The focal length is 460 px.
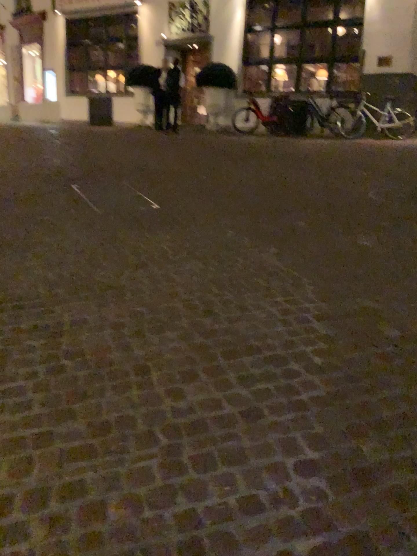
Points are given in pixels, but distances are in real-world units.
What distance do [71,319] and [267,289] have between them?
1214mm

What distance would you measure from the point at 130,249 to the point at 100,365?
1.50 m

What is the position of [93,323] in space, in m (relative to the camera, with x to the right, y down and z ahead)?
(-0.61, 0.28, 2.47)

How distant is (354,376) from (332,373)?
0.10 m

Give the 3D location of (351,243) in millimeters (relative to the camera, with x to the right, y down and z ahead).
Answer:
(1201, -239, 3828)

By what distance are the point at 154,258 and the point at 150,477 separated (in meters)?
1.99

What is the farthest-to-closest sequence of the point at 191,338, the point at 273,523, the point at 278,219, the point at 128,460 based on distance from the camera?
the point at 278,219 → the point at 191,338 → the point at 128,460 → the point at 273,523

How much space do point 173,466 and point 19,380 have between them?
837 mm

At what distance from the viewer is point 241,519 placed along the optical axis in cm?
142

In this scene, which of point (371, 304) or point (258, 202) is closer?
point (371, 304)

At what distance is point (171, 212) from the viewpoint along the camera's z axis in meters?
4.44

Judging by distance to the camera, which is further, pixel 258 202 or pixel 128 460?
pixel 258 202

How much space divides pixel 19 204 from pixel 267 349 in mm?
3230

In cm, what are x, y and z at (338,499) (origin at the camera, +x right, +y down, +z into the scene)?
(43, 74, 150)

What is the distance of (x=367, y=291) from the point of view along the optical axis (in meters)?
2.98

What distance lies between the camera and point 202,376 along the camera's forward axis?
2082 mm

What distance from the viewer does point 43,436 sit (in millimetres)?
1689

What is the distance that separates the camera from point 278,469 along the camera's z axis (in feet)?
5.26

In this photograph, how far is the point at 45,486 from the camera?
1.49 meters

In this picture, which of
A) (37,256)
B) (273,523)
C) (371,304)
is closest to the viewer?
(273,523)

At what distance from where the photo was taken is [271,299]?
9.18 feet

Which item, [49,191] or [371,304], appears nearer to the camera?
[371,304]

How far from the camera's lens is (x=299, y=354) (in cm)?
227
